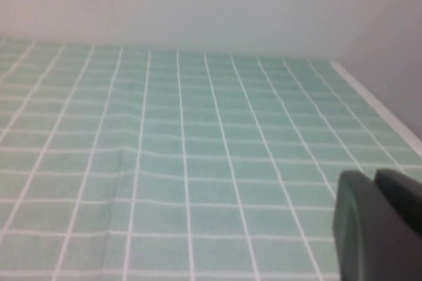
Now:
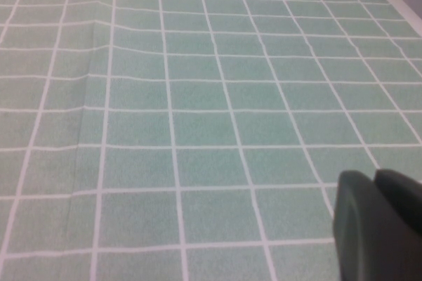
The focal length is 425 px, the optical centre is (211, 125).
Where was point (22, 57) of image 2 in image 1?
[55, 184]
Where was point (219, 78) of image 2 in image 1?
[237, 206]
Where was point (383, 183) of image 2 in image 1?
on the gripper
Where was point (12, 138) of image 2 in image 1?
[41, 266]
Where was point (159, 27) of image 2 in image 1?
[181, 154]
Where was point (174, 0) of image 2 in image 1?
[195, 127]
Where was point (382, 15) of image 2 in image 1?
[390, 144]
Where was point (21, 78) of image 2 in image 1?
[53, 204]
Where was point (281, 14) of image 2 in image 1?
[294, 142]
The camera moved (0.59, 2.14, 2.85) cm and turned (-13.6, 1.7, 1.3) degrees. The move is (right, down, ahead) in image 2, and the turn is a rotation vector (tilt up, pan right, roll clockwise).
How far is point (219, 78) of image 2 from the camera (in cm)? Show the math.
Same point in image 1: (237, 206)
Lens distortion: small
With the camera's turn undone = (237, 206) rotated by (13.6, -1.7, -1.3) degrees = (225, 104)
Shift in y = 104 − 78 = 26 px
Pixels from centre = 104 − 125 = -21 px
Depth = (focal length × move down − pixels from centre × move ahead) / shift = (425 × 2.14 − (-21) × 2.85) / 26 = (909.5 − (-59.85)) / 26 = 969.35 / 26 = 37.3 cm
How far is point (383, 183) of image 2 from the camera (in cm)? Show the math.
Same point in image 1: it moves with the camera, so can't triangulate
Estimated depth ≈ 10.7 cm
